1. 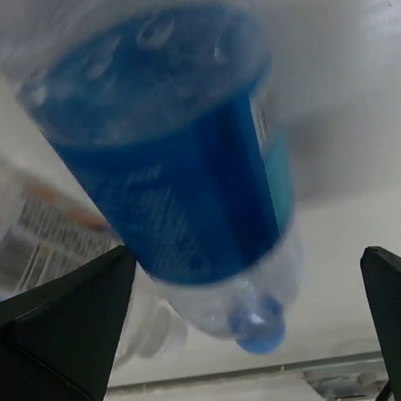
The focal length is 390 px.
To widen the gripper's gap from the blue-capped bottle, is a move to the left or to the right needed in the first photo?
Right

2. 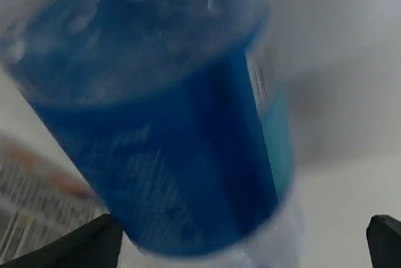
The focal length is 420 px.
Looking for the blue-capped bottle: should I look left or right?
Left

